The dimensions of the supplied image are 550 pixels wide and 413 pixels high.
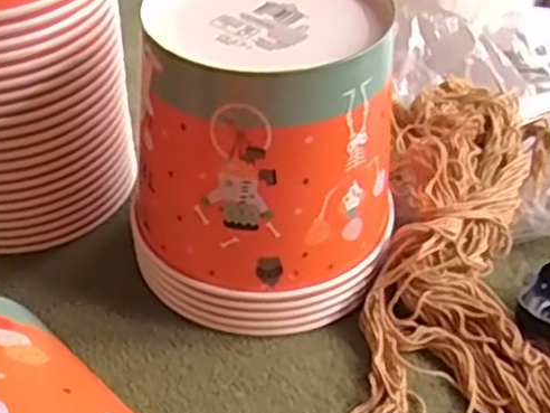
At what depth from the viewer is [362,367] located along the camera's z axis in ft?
1.444

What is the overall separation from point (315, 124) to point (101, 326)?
183 mm

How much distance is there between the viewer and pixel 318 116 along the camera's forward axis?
38.9 cm

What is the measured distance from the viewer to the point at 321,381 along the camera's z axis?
1.425 feet

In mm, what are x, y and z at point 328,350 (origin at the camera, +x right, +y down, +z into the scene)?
(30, 85, 450)

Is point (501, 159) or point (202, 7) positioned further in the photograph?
point (501, 159)

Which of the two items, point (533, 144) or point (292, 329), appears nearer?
point (292, 329)

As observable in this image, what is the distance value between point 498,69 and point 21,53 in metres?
0.362

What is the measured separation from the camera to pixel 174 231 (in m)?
0.436

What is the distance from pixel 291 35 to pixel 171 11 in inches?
2.54

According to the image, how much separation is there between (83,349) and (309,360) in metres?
0.134

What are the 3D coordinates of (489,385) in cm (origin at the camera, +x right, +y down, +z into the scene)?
(11.5, 9.8, 42.7)

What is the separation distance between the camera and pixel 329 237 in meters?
0.428

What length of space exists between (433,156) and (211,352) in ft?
0.611

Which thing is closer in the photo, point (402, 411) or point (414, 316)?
point (402, 411)

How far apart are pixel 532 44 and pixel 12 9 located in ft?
3.282

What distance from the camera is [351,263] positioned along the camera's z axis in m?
0.454

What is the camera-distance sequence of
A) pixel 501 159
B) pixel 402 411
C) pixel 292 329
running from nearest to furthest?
1. pixel 402 411
2. pixel 292 329
3. pixel 501 159

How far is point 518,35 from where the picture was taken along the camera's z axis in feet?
4.120

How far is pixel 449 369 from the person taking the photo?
1.448 ft

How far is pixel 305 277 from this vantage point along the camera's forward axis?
436 mm

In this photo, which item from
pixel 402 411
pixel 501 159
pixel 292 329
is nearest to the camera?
pixel 402 411

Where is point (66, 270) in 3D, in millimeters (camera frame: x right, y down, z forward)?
(-138, 42, 494)
